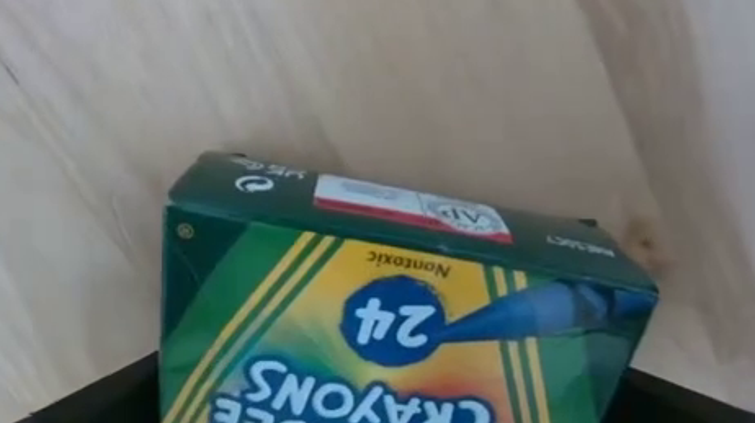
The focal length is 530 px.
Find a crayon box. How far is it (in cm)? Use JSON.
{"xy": [406, 325], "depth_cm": 8.1}
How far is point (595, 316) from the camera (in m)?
0.08
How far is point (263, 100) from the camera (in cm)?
9.5
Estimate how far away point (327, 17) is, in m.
0.09
